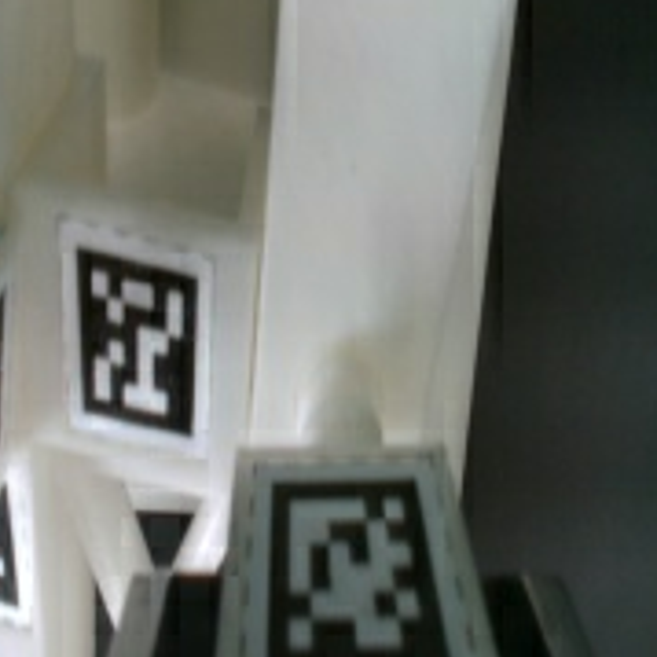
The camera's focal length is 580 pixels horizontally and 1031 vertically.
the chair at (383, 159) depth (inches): 3
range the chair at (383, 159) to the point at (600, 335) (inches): 6
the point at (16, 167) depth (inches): 4
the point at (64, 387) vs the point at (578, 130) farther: point at (578, 130)
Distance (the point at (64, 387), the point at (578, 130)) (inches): 6
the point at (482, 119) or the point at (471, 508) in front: point at (482, 119)
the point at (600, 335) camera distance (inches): 8
